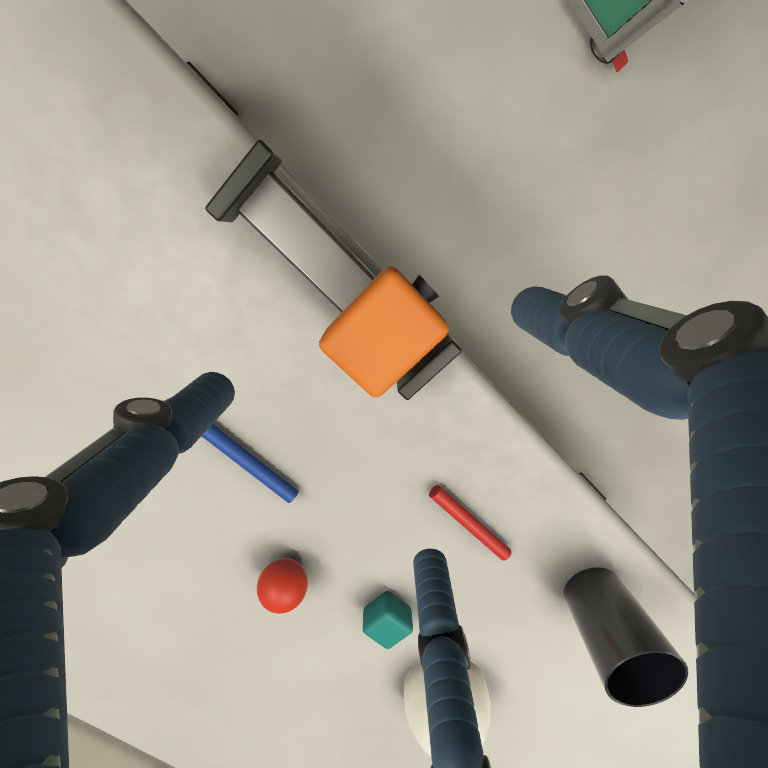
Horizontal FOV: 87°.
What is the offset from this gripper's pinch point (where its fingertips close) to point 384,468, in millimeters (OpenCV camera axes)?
(-2, 78, 294)

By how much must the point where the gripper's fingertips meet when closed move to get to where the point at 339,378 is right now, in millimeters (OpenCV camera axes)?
(-50, -25, 255)

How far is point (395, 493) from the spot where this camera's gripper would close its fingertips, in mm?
325

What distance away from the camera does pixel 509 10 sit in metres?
0.936

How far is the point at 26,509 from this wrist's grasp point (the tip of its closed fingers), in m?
0.115

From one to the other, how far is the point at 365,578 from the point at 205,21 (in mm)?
1244

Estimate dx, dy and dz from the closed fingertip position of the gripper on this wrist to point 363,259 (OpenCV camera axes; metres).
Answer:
(-0.023, -0.138, 0.216)

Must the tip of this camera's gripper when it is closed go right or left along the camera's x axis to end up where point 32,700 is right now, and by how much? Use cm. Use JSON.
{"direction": "left", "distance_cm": 5.0}

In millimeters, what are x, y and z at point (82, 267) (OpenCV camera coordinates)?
(-287, -111, 380)

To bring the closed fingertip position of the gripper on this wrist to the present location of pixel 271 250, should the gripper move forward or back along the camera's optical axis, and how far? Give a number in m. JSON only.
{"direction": "forward", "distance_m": 0.210}

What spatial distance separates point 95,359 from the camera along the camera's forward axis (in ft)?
1.350

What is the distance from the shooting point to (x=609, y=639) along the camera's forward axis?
0.430 metres

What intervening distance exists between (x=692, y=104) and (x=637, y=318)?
1352 mm

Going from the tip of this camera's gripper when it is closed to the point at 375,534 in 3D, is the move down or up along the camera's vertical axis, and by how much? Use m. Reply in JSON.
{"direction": "down", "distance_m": 0.166}

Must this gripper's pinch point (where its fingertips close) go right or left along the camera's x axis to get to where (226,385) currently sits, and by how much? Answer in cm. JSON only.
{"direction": "left", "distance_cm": 6.3}

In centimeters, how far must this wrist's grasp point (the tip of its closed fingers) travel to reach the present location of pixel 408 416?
27.3

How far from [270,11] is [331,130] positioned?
0.273m

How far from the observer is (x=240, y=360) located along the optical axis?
0.413 m

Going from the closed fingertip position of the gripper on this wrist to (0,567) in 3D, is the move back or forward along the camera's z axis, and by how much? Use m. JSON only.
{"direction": "back", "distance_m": 0.099}

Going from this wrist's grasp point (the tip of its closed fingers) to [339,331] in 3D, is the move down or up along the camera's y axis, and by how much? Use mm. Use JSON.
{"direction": "up", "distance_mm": 59}
